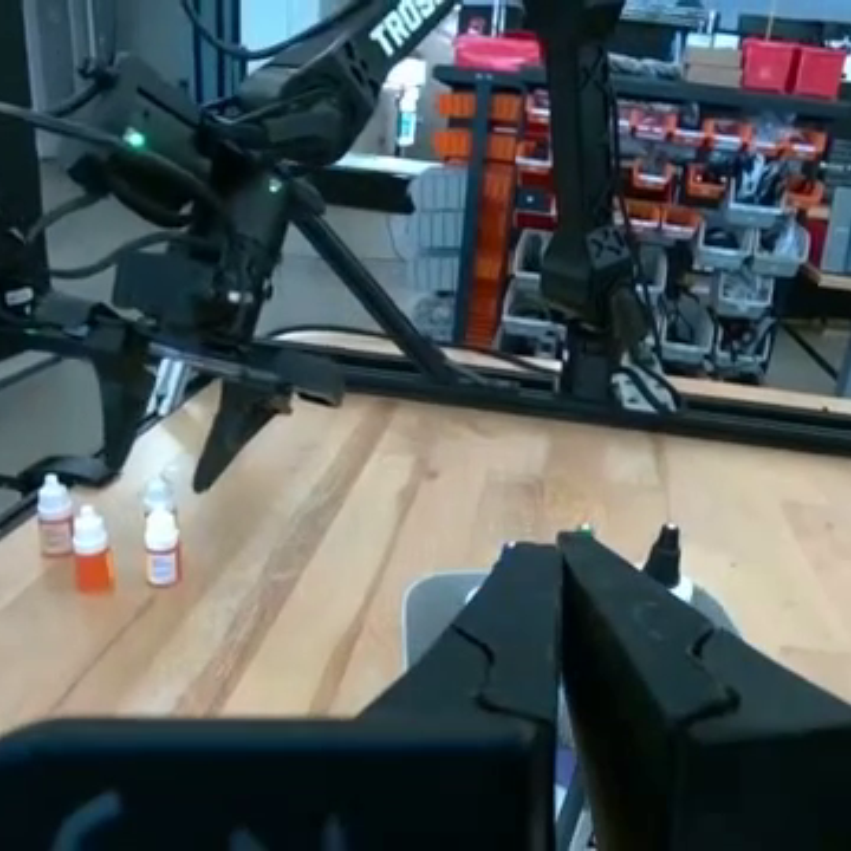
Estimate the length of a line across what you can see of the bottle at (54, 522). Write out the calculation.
Physical span ≈ 4.8 cm
Edge pixels: (54, 476), (54, 556)
Apparent span = 556 − 476 = 80 px
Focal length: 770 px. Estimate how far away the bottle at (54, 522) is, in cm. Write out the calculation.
Depth = focal length × physical span / apparent span = 770 × 4.8 / 80 = 46.2 cm
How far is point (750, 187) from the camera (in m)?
2.114
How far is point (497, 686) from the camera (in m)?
0.063
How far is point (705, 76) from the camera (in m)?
2.073
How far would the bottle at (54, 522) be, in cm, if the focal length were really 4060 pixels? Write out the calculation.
Depth = focal length × physical span / apparent span = 4060 × 4.8 / 80 = 243.6 cm
